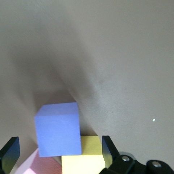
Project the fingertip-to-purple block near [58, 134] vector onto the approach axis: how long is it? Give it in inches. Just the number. 0.8
